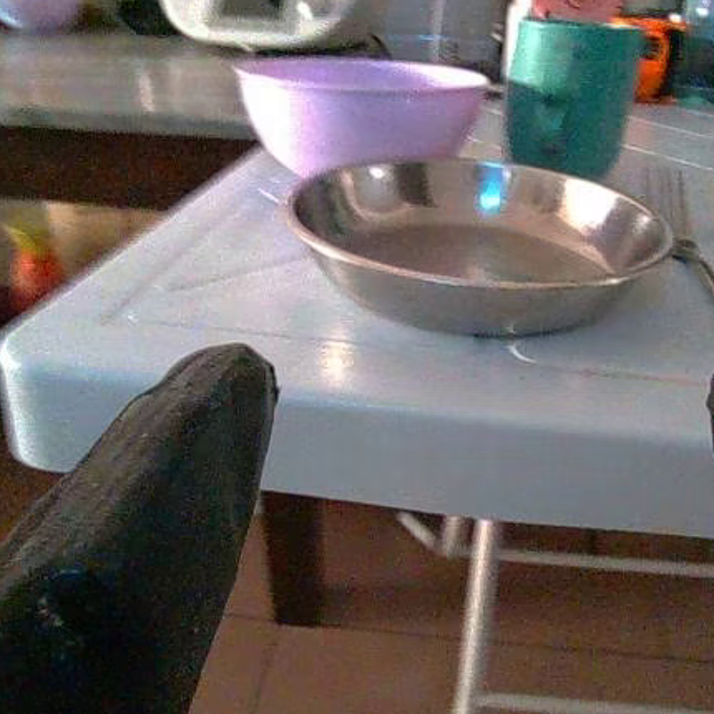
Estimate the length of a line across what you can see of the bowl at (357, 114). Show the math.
Actual size ≈ 12.2 cm
Edges: (250, 118), (479, 110)
Size in the image = √((479 − 250)² + (118 − 110)²) = 229 px
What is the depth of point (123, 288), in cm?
25.9
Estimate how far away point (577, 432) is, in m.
0.19
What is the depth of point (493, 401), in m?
0.20
